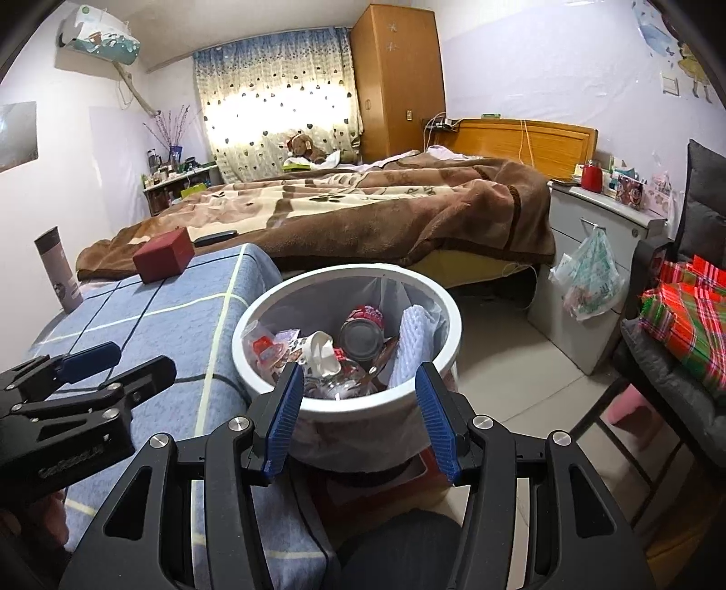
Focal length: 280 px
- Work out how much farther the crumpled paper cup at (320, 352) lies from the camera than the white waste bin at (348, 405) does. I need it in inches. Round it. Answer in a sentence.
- Compared with the white waste bin at (348, 405), the crumpled paper cup at (320, 352) is farther from the lens by 3 inches.
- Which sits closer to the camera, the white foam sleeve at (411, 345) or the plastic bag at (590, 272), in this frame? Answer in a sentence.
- Of the two, the white foam sleeve at (411, 345) and the plastic bag at (590, 272), the one nearest the camera is the white foam sleeve.
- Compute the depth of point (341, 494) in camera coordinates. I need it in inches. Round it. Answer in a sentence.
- The range from the camera to point (341, 494) is 14 inches.
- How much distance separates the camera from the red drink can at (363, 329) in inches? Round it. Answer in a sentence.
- From the viewpoint of this photo, the red drink can at (363, 329) is 12 inches away.
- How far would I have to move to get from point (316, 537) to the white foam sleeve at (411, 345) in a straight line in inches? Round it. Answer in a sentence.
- The distance of point (316, 537) from the white foam sleeve at (411, 345) is about 9 inches.
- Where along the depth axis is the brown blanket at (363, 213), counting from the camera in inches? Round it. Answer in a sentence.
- Relative to the camera, the brown blanket at (363, 213) sits at a depth of 29 inches.
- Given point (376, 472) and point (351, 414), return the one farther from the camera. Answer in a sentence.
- In this photo, of point (376, 472) and point (351, 414), the more distant one is point (376, 472).
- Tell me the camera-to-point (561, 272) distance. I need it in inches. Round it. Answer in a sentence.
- In camera coordinates, point (561, 272) has a depth of 27 inches.
